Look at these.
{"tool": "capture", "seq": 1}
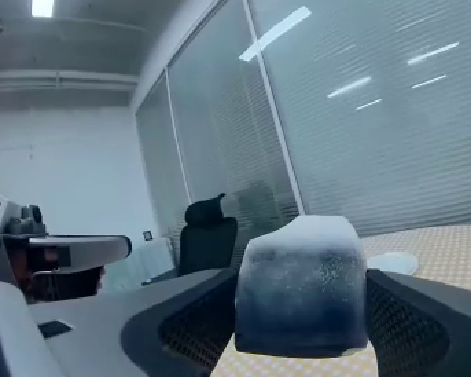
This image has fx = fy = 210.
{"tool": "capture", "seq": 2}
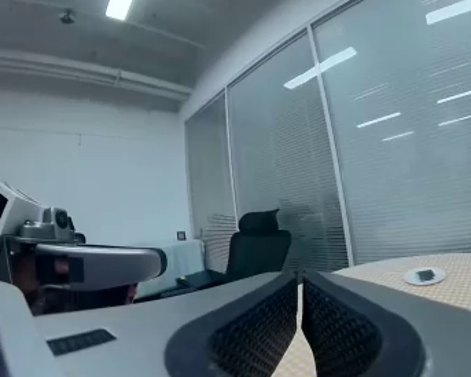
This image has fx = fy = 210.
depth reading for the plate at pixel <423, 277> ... 49 cm
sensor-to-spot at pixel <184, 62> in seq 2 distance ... 298 cm
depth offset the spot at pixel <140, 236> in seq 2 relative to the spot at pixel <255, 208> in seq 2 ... 80 cm
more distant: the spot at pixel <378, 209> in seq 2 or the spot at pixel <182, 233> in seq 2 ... the spot at pixel <182, 233> in seq 2
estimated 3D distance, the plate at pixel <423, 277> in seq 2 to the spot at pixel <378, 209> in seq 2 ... 50 cm
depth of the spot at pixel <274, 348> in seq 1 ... 8 cm
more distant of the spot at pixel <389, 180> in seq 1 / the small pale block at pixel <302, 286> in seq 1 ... the spot at pixel <389, 180> in seq 1
